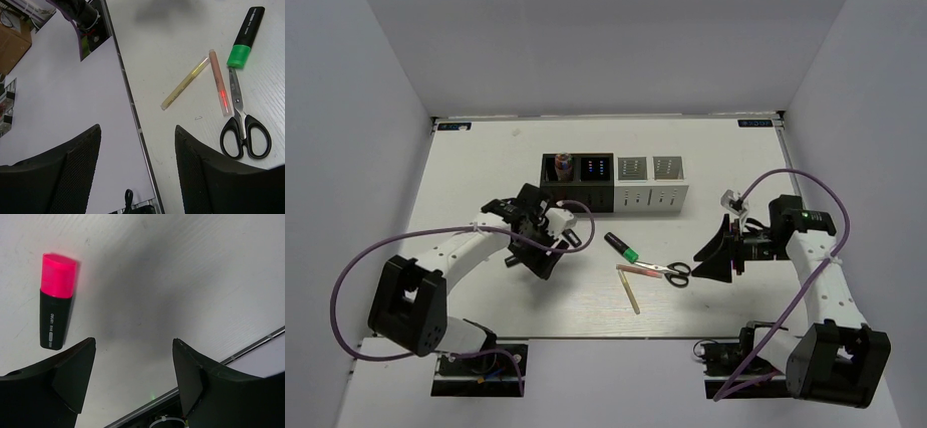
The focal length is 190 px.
- How far does the camera sit from the thin pink stick @ [220, 84]? Roughly is fine.
- 31 cm
- How far is the pale stick @ [185, 83] away from the green-capped highlighter @ [245, 35]? Roughly is fine.
- 12 cm
- Am I right that the pale stick @ [185, 83] is closer to the camera than the black-handled scissors @ [243, 122], or not?
- no
- Distance of the point at [8, 55] from the lens? Roughly is fine.
- 80 cm
- Depth order question: does the point at [202, 101] come after the point at [46, 206] going away from the camera?
- yes
